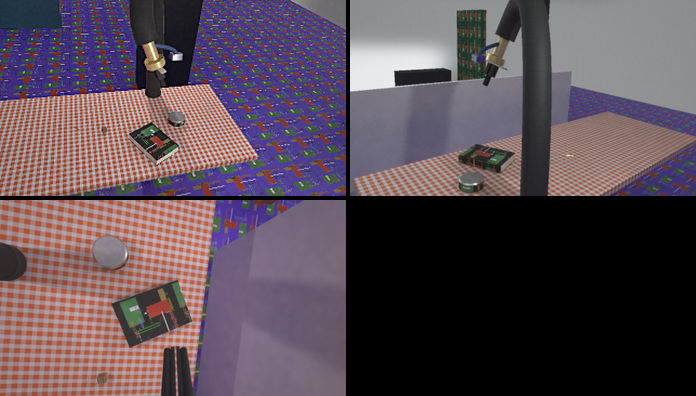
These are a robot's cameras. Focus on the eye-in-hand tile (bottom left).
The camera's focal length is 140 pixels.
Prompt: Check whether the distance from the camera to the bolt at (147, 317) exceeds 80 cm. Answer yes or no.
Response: no

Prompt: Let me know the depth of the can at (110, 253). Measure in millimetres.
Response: about 347 mm

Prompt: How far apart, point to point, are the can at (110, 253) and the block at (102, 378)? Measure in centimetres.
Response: about 33.9 cm

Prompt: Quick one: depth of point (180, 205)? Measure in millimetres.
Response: about 408 mm

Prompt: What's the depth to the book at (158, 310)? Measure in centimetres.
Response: about 38.1 cm

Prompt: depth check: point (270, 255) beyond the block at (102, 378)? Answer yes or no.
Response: yes

